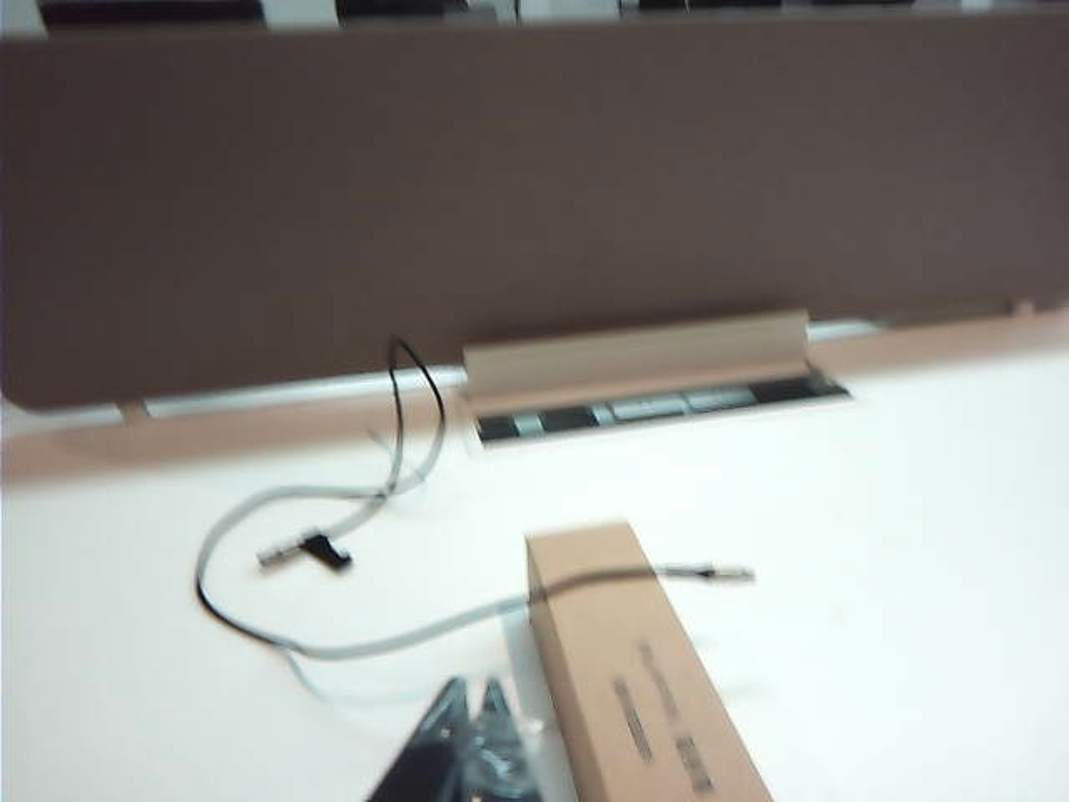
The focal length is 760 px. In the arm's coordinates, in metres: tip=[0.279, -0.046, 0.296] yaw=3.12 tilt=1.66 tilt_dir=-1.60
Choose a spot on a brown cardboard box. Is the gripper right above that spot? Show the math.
Brown cardboard box: pixel (652, 736)
Where the gripper would land: below the picture
Error right in the picture ~ 0.042 m
Error up in the picture ~ 0.175 m
Picture right, in the arm's axes = (cos(yaw), sin(yaw)) = (cos(3.12), sin(3.12)) = (-1.000, 0.022)
Picture up, in the arm's axes = (-sin(yaw), cos(yaw)) = (-0.022, -1.000)
Move = error right * picture right + error up * picture up = 0.042 * (-1.000, 0.022) + 0.175 * (-0.022, -1.000) = (-0.046, -0.174) m
Goal = tip + move = (0.279, -0.046) + (-0.046, -0.174) = (0.233, -0.220) m
Length of the move = sqrt((-0.046)**2 + (-0.174)**2) = 0.180 m
Lined up (within 0.02 m)? 0.180 >= 0.02, so no
